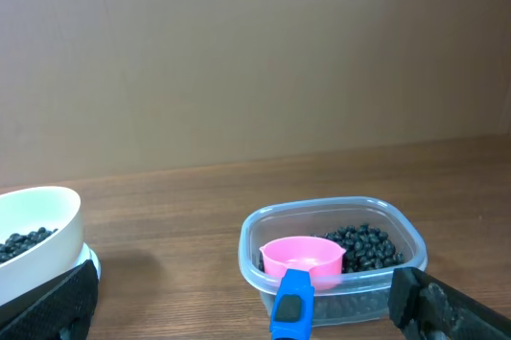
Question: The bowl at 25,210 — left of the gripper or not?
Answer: Yes

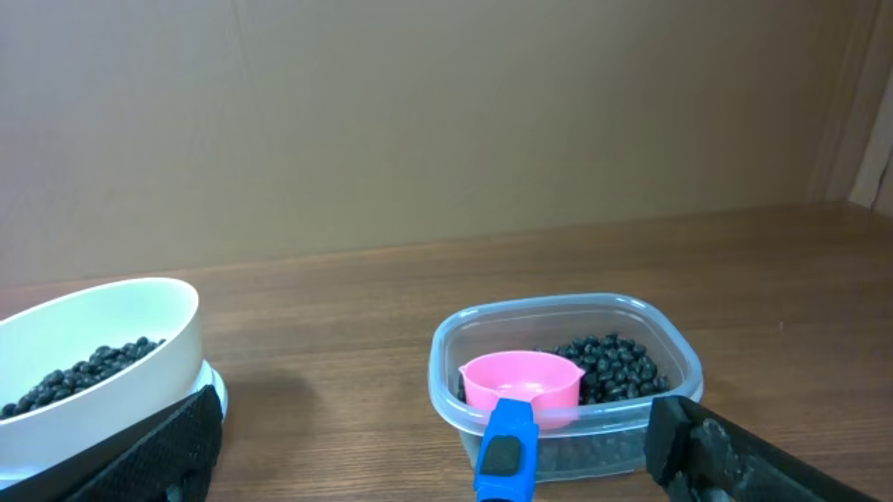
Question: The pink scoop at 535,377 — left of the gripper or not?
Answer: No

